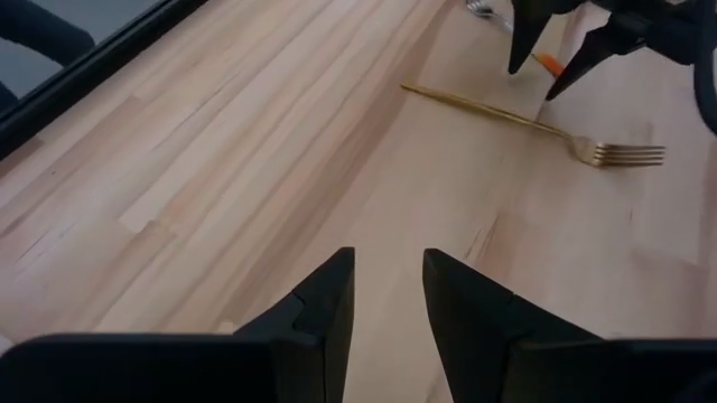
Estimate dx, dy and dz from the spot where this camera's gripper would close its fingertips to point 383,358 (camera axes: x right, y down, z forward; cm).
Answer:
(0.4, 7.6, 11.4)

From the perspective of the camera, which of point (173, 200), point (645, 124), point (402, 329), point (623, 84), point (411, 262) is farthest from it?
point (623, 84)

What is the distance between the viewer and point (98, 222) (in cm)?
27.5

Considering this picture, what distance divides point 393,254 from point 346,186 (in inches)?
2.67

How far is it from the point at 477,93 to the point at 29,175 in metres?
0.395

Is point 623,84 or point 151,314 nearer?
point 151,314

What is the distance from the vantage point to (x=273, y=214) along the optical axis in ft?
0.905

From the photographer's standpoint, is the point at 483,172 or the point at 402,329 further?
the point at 483,172

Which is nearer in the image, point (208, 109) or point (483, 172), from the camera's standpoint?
point (483, 172)

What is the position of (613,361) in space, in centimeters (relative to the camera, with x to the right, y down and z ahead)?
(2.7, 1.7, 3.9)

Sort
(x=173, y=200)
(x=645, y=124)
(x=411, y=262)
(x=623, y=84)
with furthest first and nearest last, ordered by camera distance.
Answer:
1. (x=623, y=84)
2. (x=645, y=124)
3. (x=173, y=200)
4. (x=411, y=262)

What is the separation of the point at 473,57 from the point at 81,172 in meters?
0.373

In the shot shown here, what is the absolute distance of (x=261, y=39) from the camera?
1.260 ft

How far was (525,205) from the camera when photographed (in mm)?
277

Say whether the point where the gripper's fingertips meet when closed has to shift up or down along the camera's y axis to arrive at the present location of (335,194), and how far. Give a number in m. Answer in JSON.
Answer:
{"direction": "up", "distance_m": 0.028}

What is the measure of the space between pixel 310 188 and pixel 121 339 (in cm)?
25.5

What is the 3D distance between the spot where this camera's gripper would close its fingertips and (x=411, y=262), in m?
0.150

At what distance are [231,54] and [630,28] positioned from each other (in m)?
0.343

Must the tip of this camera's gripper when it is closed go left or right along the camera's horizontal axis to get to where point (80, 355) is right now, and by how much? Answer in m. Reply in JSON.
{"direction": "left", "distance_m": 0.036}

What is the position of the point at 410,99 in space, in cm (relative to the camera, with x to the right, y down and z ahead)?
(4.6, -9.8, 33.6)

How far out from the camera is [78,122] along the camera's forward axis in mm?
328

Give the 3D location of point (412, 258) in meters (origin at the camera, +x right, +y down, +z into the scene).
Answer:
(0.037, 0.037, 0.257)

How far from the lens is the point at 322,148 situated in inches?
12.13

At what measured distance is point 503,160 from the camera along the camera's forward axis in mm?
299

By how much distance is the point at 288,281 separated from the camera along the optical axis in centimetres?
24.9

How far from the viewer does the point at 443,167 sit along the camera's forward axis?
0.973 ft

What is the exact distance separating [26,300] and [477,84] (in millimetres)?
397
